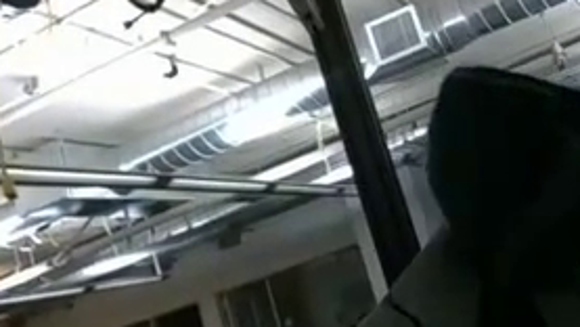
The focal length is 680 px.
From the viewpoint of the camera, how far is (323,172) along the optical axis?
561.8cm

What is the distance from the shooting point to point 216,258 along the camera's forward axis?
608.9 centimetres

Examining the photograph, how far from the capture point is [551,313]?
6.8cm

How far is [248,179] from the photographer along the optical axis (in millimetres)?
5428

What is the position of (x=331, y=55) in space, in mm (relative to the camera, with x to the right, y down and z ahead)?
(44, -108, 679)

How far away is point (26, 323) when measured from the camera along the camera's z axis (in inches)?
243.33

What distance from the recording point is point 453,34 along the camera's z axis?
13.615 ft

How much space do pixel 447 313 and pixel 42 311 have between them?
658.5cm

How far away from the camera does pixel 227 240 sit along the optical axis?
6127 millimetres

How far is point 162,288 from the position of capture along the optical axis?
6.098m

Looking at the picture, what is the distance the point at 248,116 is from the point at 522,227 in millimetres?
4506

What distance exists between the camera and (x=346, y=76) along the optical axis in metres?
0.679

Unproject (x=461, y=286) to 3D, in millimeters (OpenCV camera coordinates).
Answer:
(20, 14, 77)

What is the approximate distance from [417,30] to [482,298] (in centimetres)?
427.4

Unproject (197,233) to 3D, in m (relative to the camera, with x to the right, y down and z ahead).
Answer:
(-0.767, 0.604, 6.152)
